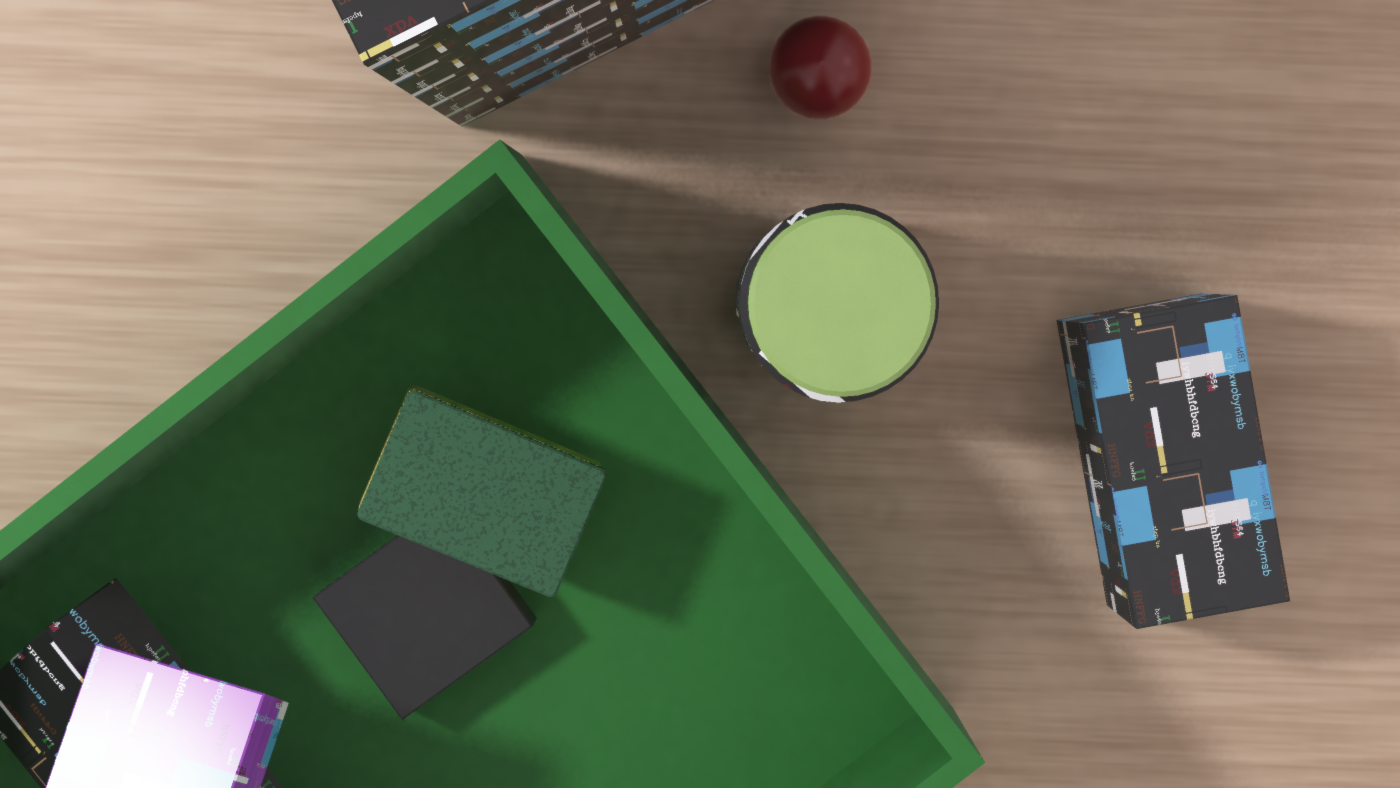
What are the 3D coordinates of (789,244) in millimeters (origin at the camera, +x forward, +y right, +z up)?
(919, 33, 55)

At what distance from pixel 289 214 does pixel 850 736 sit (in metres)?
0.327

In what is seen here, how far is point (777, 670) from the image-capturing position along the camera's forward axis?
106.3cm

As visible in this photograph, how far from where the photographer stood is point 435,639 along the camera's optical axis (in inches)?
40.79

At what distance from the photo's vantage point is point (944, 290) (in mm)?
1059

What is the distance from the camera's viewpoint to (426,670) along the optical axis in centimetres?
103.7

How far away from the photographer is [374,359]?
3.469 ft

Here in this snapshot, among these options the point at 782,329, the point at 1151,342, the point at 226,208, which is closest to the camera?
the point at 782,329

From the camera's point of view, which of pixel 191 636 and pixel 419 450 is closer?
pixel 419 450

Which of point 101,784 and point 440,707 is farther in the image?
point 440,707

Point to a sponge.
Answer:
(482,491)

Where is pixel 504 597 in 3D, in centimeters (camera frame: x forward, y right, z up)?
(103.5, -8.1, -8.5)

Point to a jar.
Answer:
(838, 302)

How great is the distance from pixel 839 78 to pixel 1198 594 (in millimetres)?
253

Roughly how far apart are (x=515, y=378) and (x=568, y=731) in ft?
0.502

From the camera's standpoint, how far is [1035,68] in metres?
1.055

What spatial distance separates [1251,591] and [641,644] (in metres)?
0.257

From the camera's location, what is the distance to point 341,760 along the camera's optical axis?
106.5cm

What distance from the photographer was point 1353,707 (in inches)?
42.02
